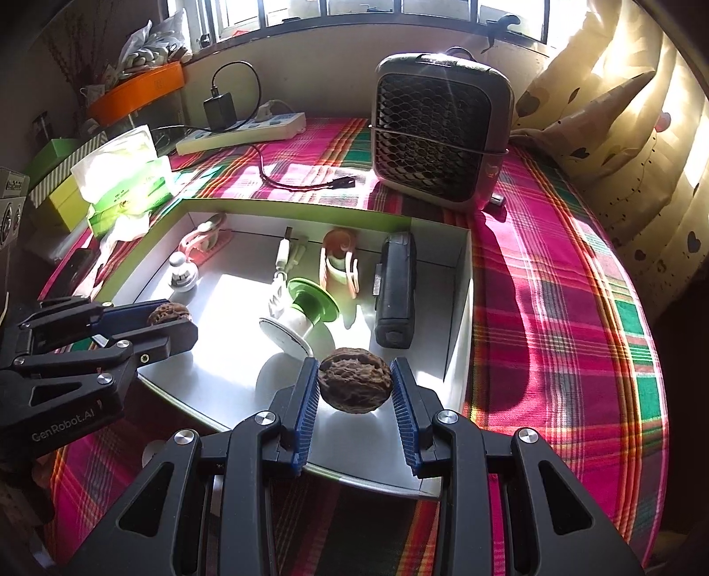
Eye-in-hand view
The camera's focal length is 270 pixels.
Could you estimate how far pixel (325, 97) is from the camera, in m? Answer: 0.446 m
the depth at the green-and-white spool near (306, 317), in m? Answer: 0.136 m
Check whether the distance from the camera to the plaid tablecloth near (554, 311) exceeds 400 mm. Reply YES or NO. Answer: NO
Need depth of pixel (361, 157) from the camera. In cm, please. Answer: 30.4 cm
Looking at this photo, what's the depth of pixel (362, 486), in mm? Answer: 77 mm
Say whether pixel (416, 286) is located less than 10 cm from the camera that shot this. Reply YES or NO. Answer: NO
